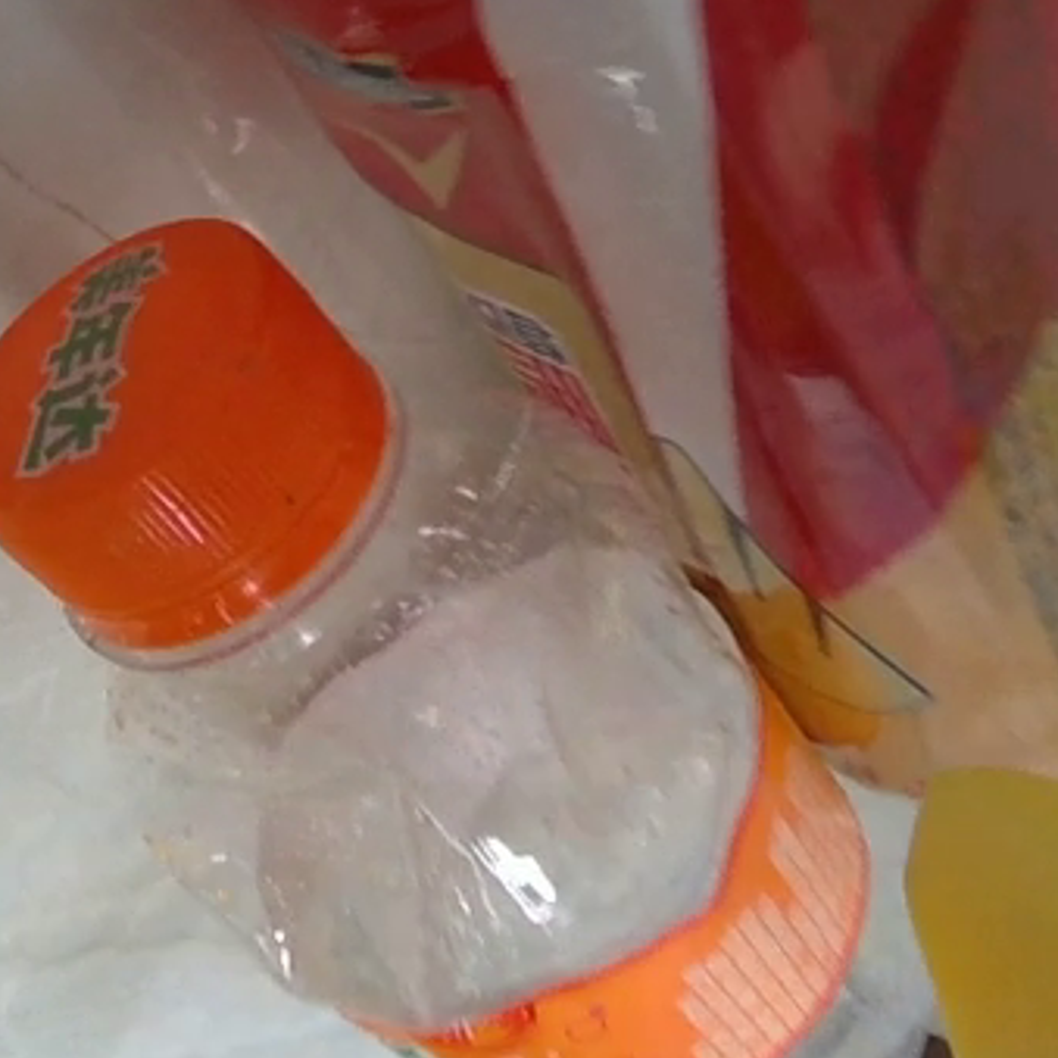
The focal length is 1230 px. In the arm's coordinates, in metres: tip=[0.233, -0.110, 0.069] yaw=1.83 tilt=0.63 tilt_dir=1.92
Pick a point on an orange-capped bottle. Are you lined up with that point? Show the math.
Orange-capped bottle: at (347, 647)
Going straight down, the gripper lands at: (321, 754)
Error right in the image ≈ 0.004 m
Error up in the image ≈ 0.009 m
Image right, in the arm's axes = (cos(yaw), sin(yaw)) = (cos(1.83), sin(1.83)) = (-0.256, 0.967)
Image up, in the arm's axes = (-sin(yaw), cos(yaw)) = (-0.967, -0.256)
Move = error right * image right + error up * image up = 0.004 * (-0.256, 0.967) + 0.009 * (-0.967, -0.256) = (-0.010, 0.002) m
New position = tip + move = (0.233, -0.110) + (-0.010, 0.002) = (0.223, -0.108) m
Distance to move = sqrt((-0.010)^2 + 0.002^2) = 0.010 m
Lined up (within 0.02 m)? 0.010 < 0.02, so yes
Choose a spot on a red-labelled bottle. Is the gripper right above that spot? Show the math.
Red-labelled bottle: at (847, 148)
Going straight down, the gripper lands at: (321, 754)
Error right in the image ≈ 0.024 m
Error up in the image ≈ 0.052 m
Image right, in the arm's axes = (cos(yaw), sin(yaw)) = (cos(1.83), sin(1.83)) = (-0.256, 0.967)
Image up, in the arm's axes = (-sin(yaw), cos(yaw)) = (-0.967, -0.256)
Move = error right * image right + error up * image up = 0.024 * (-0.256, 0.967) + 0.052 * (-0.967, -0.256) = (-0.056, 0.010) m
New position = tip + move = (0.233, -0.110) + (-0.056, 0.010) = (0.177, -0.100) m
Distance to move = sqrt((-0.056)^2 + 0.010^2) = 0.057 m
Lined up (within 0.02 m)? 0.057 >= 0.02, so no
